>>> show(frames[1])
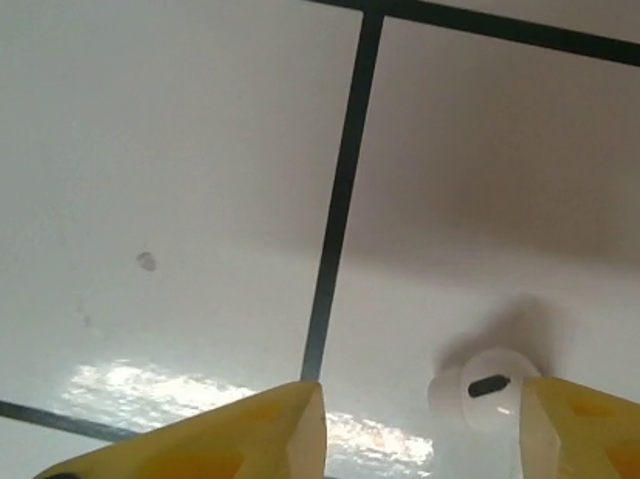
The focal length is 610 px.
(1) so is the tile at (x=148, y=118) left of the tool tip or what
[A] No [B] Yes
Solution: [B] Yes
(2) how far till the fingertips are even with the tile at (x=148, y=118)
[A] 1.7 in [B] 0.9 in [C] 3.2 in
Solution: [A] 1.7 in
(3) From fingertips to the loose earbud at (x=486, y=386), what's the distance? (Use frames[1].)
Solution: 0.9 in
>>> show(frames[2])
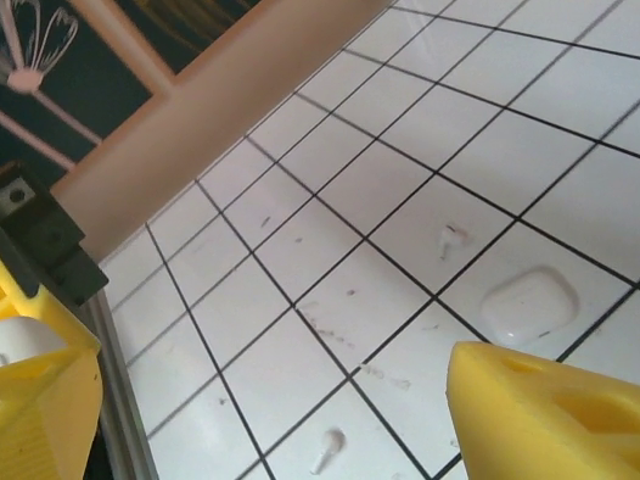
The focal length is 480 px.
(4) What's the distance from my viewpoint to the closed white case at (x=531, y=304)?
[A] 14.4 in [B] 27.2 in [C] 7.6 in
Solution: [A] 14.4 in
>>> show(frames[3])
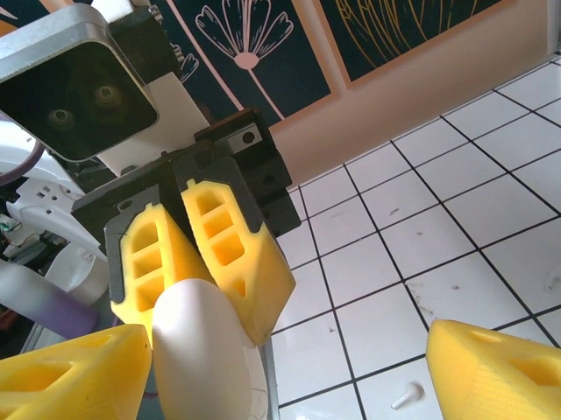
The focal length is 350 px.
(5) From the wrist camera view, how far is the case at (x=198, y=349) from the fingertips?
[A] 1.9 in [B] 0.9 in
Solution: [B] 0.9 in
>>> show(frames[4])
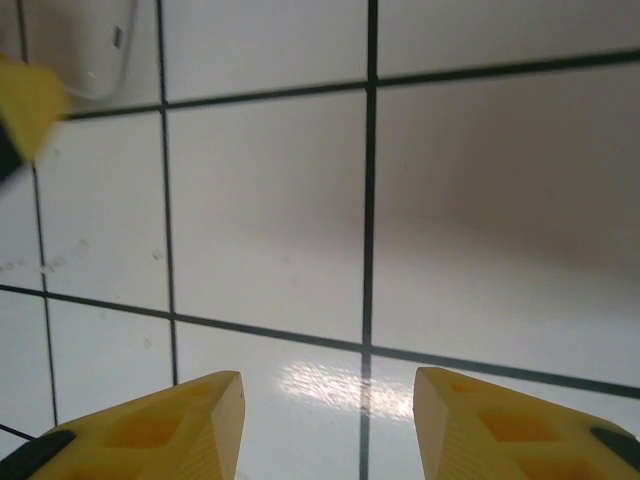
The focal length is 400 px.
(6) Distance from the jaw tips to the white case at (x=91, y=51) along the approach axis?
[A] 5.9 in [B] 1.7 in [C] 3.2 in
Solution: [A] 5.9 in
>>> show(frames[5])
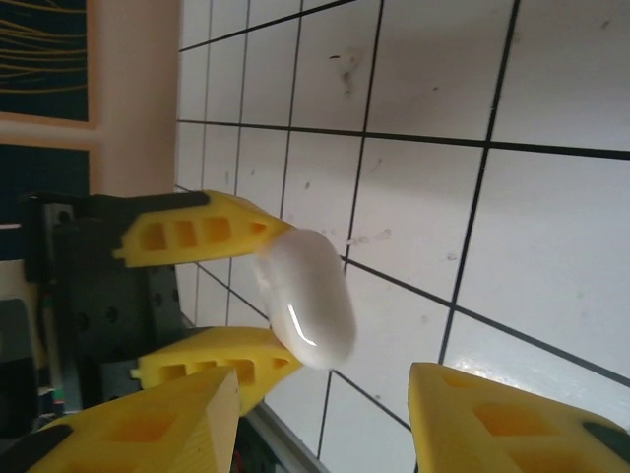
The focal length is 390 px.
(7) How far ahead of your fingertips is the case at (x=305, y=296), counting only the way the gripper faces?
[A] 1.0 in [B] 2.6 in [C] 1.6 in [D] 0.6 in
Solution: [C] 1.6 in
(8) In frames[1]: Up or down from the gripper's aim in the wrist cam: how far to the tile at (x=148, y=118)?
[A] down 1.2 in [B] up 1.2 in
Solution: [B] up 1.2 in
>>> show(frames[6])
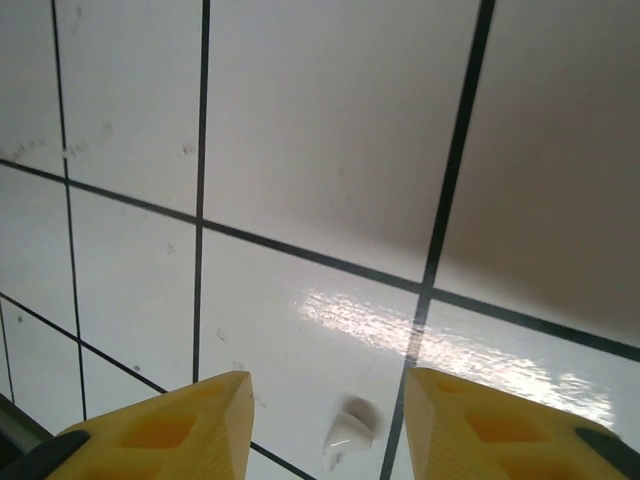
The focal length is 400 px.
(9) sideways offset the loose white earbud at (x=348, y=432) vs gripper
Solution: right 0.3 in
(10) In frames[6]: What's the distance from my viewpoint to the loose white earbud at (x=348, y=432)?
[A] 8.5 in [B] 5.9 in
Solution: [B] 5.9 in
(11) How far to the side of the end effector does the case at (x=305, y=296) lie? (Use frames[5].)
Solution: left 0.2 in
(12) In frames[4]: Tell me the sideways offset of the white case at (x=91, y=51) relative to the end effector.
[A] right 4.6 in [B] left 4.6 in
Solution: [B] left 4.6 in
